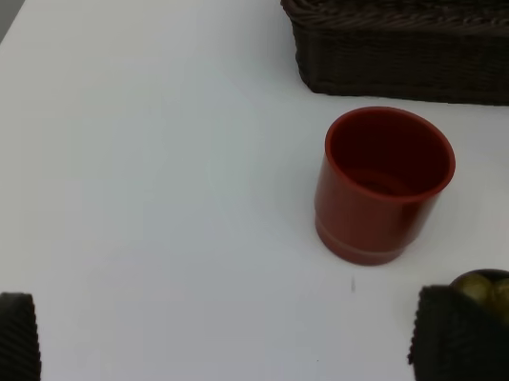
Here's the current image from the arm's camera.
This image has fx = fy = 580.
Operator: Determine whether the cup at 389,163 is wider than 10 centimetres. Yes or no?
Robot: No
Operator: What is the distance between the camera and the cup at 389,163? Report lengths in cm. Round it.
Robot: The range from the camera to the cup at 389,163 is 42 centimetres.
